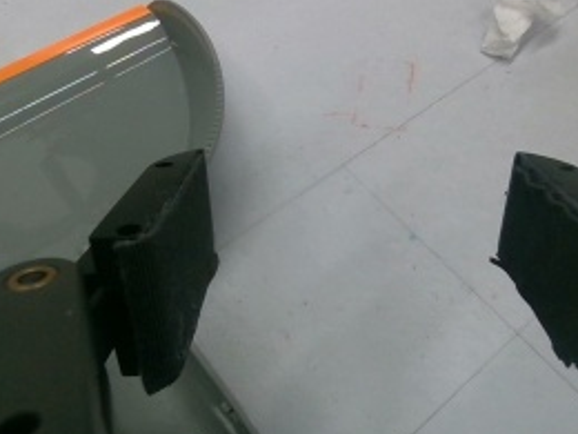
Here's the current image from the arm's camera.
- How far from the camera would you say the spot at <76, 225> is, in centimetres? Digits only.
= 19.5
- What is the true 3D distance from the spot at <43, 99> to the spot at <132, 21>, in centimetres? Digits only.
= 5.7
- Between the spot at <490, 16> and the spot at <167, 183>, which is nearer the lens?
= spot at <167, 183>
